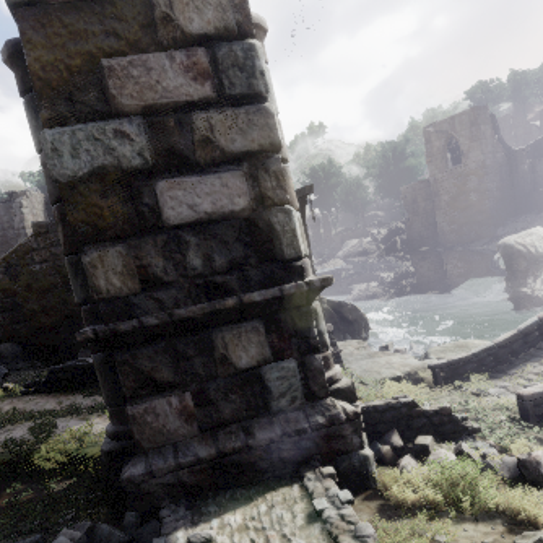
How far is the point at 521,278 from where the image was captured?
3190cm

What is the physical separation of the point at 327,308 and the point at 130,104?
1712 centimetres

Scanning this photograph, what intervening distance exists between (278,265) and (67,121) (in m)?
2.79

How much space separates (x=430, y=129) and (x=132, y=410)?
5070cm

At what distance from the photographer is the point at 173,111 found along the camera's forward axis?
642 centimetres

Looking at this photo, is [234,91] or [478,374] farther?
[478,374]

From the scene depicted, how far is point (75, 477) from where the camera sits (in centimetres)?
745

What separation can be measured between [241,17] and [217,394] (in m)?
4.41

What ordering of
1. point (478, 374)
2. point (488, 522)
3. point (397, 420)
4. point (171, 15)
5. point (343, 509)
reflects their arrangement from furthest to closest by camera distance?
point (478, 374), point (397, 420), point (171, 15), point (488, 522), point (343, 509)

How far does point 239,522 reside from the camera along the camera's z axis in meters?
5.25

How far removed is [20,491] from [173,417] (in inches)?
111

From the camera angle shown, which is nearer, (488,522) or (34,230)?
(488,522)

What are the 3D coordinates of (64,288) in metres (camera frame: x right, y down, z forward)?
(-6.53, 0.68, 17.02)

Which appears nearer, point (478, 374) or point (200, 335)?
point (200, 335)

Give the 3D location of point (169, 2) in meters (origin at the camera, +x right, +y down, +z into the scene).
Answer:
(-1.08, -2.84, 6.36)

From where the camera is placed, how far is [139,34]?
6.35m

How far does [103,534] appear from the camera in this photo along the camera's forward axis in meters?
5.45

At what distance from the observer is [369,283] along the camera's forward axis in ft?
161

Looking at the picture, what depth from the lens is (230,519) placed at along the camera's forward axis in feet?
17.6

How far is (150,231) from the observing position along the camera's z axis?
249 inches

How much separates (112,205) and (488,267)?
123ft

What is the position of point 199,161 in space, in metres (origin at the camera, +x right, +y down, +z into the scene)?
(-0.82, -1.20, 6.40)

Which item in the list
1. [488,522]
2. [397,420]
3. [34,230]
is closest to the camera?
[488,522]
